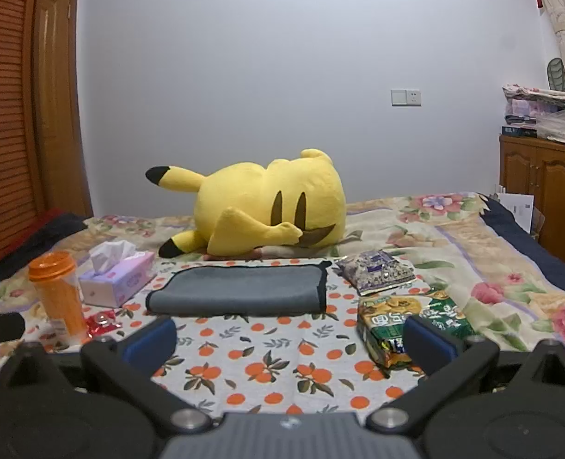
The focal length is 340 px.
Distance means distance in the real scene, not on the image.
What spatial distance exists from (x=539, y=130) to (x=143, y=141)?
2.26m

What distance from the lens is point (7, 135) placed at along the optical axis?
819 millimetres

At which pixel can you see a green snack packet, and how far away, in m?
(388, 325), 0.409 m

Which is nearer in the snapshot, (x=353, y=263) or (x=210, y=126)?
(x=353, y=263)

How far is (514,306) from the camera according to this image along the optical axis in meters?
0.50

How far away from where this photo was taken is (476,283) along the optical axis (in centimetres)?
60.4

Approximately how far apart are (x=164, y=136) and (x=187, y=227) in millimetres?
1051

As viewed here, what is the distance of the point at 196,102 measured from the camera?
73.56 inches

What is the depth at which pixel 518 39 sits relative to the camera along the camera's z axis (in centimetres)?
151.8

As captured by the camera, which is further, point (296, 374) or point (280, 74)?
point (280, 74)

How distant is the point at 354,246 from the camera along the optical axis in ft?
2.85

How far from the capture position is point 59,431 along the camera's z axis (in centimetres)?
4.4

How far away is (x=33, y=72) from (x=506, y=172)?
2.38 metres

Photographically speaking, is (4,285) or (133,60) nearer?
(4,285)

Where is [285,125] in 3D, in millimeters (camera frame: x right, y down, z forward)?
(18, -584, 1872)

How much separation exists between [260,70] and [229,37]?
11.05 inches

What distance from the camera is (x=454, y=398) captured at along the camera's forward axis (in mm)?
62

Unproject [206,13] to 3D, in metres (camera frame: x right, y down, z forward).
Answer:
(-0.454, -1.285, 1.704)
